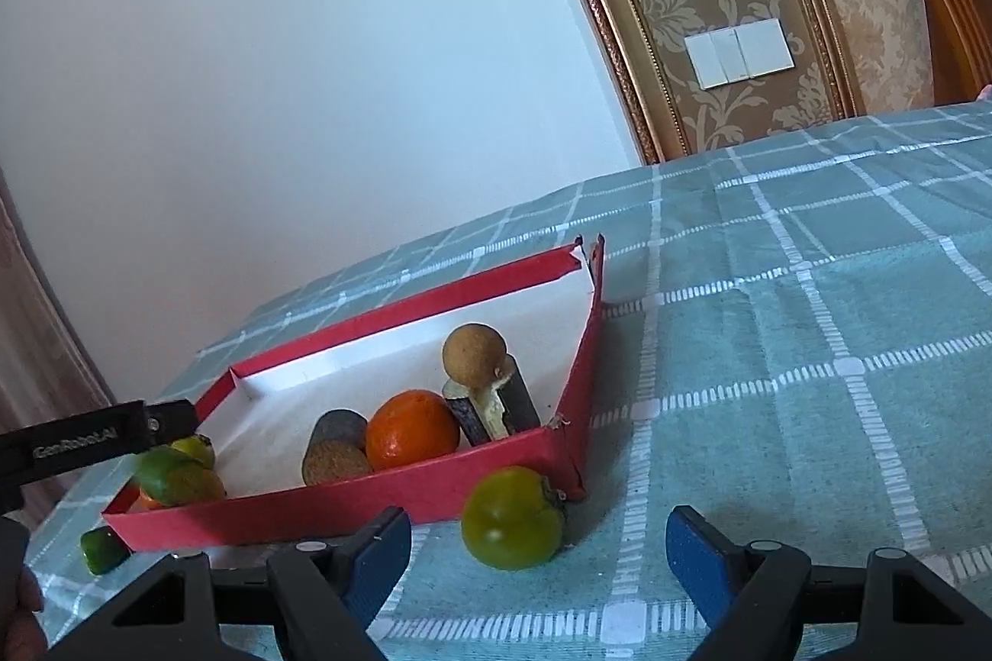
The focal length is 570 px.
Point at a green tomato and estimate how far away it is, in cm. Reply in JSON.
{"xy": [513, 520], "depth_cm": 17.3}
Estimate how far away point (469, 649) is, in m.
0.163
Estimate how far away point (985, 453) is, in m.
0.144
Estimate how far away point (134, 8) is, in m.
0.704
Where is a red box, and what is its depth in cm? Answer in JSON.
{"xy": [542, 300], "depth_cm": 36.2}
